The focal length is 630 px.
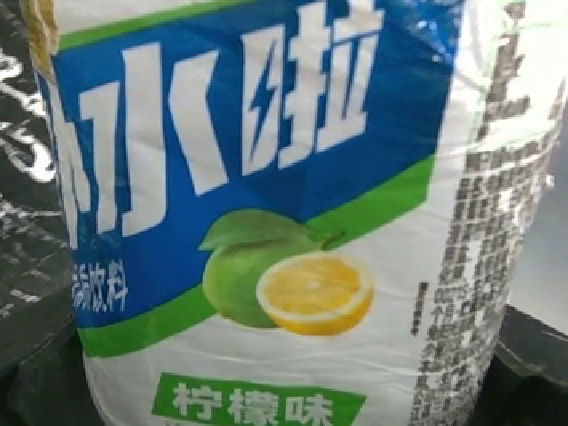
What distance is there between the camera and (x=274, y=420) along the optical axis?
79mm

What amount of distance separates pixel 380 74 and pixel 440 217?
0.017m

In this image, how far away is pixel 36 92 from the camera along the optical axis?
399 mm

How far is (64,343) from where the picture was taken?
0.092 meters

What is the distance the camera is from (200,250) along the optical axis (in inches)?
2.65

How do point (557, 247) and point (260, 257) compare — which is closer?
point (260, 257)

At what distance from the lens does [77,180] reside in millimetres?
68

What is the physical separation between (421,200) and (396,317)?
1.5 cm

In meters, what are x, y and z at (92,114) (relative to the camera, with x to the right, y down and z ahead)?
(-0.020, -0.010, 0.063)

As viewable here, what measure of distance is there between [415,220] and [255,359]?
1.00 inches

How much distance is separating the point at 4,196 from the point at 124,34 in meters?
0.348

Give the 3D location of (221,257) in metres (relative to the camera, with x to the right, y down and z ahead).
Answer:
(-0.007, 0.005, 0.067)

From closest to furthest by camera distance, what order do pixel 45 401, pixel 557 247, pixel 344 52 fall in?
pixel 344 52, pixel 45 401, pixel 557 247

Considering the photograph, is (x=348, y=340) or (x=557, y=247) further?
(x=557, y=247)

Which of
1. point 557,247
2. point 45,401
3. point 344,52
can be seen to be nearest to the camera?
point 344,52

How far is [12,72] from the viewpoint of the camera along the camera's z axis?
39.7cm

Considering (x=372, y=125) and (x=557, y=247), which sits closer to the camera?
(x=372, y=125)

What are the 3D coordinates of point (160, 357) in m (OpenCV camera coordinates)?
(-0.015, 0.017, 0.076)

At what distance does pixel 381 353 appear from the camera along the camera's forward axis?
7.3 centimetres

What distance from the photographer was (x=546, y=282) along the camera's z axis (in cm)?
52.3

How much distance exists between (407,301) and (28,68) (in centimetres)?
39.3

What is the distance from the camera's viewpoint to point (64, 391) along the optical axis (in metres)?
0.094
